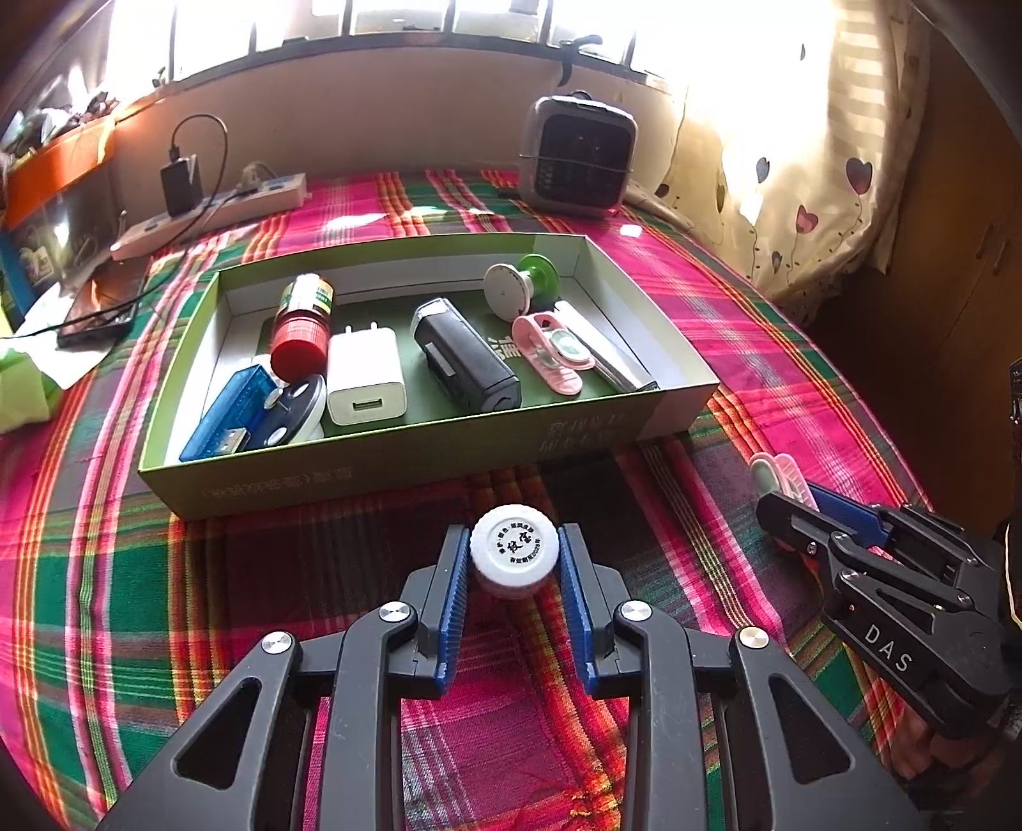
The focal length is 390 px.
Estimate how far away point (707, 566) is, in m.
0.142
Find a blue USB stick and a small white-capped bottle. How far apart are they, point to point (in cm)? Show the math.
Blue USB stick: pixel (224, 426), depth ≈ 12.5 cm
Small white-capped bottle: pixel (515, 551), depth ≈ 11.1 cm
Gap across the image ≈ 11.9 cm
Depth gap = 12.5 - 11.1 = 1.4 cm
Distance = sqrt(gap across the image^2 + depth gap^2) = sqrt(11.9^2 + 1.4^2) = 12.0 cm
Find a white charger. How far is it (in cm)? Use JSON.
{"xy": [365, 378], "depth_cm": 14.9}
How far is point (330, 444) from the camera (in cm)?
11.2
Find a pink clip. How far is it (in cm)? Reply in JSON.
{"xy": [550, 352], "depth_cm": 18.0}
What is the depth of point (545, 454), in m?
0.157
